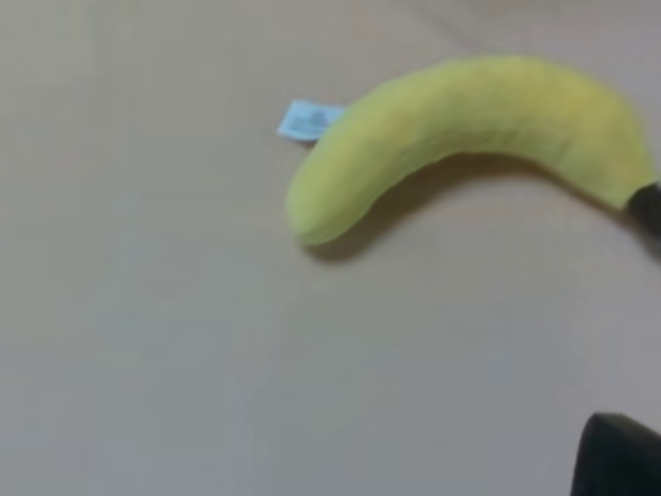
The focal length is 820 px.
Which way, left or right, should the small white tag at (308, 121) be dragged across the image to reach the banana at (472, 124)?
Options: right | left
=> right
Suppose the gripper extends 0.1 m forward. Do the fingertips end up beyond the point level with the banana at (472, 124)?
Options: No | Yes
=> No
